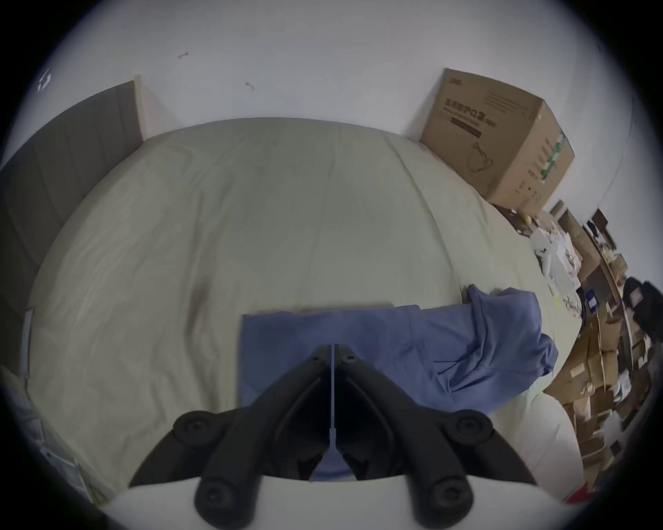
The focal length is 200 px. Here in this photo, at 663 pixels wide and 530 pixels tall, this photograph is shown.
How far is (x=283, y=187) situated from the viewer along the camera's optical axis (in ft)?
1.11

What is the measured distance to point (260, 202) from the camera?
300mm

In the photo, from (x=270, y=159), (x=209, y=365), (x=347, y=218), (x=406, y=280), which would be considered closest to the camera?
(x=209, y=365)

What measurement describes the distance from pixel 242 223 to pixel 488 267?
0.45 m

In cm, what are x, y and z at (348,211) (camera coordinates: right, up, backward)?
(2.9, 9.2, -32.2)

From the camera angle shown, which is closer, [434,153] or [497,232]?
[497,232]

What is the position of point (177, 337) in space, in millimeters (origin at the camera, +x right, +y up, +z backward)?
(-160, -75, -154)

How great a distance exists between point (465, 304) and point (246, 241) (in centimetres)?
31.9

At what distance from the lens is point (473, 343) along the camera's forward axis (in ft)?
0.63

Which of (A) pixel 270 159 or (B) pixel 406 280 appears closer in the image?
(B) pixel 406 280

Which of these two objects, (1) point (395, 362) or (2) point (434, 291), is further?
(2) point (434, 291)

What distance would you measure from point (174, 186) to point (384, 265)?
435 mm

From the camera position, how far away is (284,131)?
56.5cm

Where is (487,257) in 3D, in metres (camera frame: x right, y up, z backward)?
(0.333, 0.017, -0.335)

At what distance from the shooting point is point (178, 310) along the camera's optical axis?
171 millimetres

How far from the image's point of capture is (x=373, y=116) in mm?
788

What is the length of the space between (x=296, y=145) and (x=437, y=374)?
0.60 metres

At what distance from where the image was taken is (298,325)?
0.18 metres

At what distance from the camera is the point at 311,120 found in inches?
28.90

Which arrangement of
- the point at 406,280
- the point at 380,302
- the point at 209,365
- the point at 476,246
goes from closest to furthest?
the point at 209,365
the point at 380,302
the point at 406,280
the point at 476,246

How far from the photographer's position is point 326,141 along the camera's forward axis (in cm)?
54.2

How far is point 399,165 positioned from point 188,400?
26.67 inches

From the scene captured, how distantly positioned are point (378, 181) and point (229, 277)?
37.3cm
